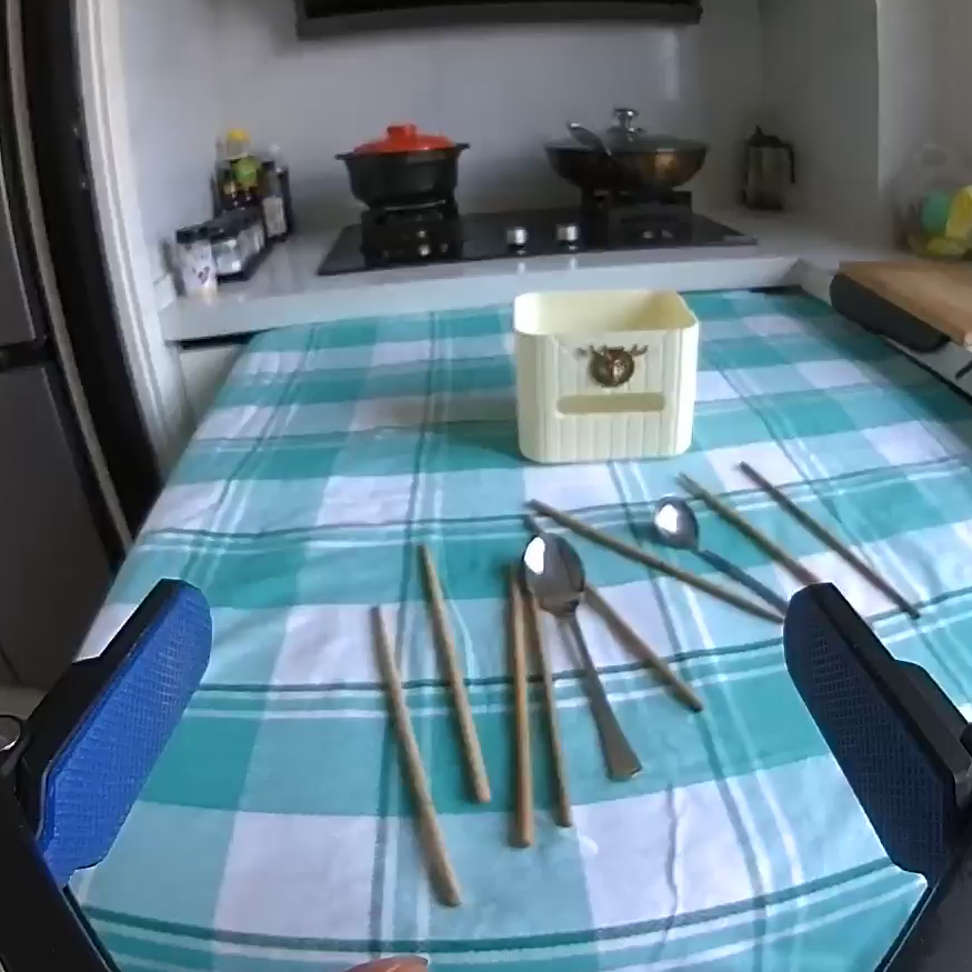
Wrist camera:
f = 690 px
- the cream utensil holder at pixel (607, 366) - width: 155 millimetres.
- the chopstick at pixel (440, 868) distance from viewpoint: 267 millimetres.
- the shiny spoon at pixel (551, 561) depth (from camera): 464 millimetres.
